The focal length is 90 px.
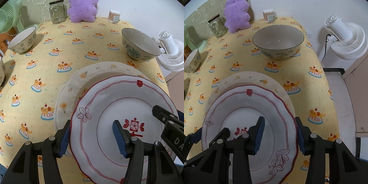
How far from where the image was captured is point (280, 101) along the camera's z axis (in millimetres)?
115

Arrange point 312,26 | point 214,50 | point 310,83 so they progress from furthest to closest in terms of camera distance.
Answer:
point 312,26 → point 214,50 → point 310,83

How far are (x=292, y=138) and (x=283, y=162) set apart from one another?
1.31 inches

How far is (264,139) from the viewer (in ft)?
0.376

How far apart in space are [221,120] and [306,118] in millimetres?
176

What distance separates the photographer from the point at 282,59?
23.4 centimetres

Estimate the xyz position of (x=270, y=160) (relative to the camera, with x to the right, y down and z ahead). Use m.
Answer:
(-0.009, 0.093, 0.091)

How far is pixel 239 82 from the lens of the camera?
0.170 metres

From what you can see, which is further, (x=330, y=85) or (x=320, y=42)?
(x=330, y=85)

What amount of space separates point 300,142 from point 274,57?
181mm

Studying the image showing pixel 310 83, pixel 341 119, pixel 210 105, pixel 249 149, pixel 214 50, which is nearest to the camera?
pixel 249 149

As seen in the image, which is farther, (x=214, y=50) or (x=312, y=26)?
(x=312, y=26)

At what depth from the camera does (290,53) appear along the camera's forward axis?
7.33 inches

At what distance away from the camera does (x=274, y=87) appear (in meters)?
0.158

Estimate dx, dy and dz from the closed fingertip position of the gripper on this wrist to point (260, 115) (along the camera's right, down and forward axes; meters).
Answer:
(-0.029, -0.008, 0.004)

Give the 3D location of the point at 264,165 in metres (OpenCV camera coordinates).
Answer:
(-0.017, 0.101, 0.089)

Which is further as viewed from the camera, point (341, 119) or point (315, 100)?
point (341, 119)

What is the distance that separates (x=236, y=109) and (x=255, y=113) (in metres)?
0.038

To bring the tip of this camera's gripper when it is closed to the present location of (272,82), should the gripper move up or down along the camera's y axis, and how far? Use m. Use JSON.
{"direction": "up", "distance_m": 0.061}

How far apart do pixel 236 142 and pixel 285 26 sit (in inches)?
10.97

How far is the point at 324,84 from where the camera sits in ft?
0.654

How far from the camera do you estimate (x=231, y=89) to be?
0.146 meters

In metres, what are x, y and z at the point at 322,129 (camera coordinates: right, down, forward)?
(0.103, 0.083, 0.161)

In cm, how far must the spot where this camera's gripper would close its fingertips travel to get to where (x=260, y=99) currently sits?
4.4

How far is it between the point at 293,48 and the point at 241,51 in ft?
0.634

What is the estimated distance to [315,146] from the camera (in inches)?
2.25

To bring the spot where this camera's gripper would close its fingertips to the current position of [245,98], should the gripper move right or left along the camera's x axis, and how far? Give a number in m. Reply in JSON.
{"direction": "left", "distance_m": 0.056}
